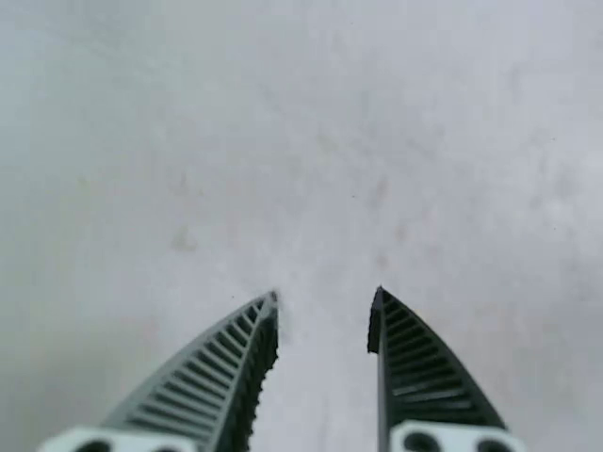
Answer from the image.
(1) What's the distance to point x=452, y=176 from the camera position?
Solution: 17.3 centimeters.
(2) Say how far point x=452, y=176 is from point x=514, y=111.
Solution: 3.6 centimeters.
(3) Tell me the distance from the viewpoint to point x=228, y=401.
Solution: 8.6 centimeters.
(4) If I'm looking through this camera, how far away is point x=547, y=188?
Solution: 17.2 centimeters.
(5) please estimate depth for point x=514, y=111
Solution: 17.2 centimeters.
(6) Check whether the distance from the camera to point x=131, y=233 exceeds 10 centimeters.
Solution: Yes.
